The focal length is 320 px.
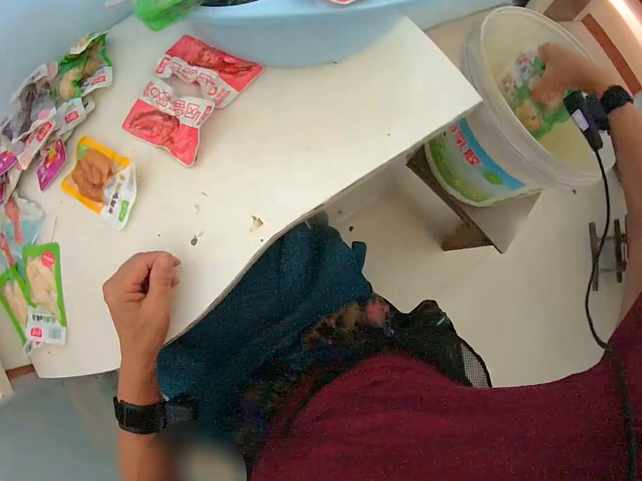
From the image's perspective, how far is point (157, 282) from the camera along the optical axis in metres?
0.271

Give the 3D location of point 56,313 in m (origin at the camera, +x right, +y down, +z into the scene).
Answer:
(-0.350, 0.104, 0.303)

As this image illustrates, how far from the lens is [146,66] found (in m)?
0.321

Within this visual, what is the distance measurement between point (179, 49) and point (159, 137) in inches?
5.00

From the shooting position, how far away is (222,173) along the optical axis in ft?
1.051

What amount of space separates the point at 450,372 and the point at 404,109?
358 millimetres

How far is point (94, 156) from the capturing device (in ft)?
1.016

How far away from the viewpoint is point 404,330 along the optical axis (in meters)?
0.441

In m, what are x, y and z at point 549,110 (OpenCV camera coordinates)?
(0.344, -0.185, 0.348)

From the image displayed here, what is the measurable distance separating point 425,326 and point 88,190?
50.4 cm

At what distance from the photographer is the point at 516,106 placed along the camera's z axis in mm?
392

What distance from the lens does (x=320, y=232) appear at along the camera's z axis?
1.604 ft

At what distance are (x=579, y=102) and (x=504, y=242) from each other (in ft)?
1.407

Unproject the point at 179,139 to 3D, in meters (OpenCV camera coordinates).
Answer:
(-0.157, -0.112, 0.313)

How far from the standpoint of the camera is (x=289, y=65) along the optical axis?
1.071 ft

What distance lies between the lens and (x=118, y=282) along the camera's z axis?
26.0 centimetres

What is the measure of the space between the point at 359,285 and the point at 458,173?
29.4 cm

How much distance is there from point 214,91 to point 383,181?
0.649 metres
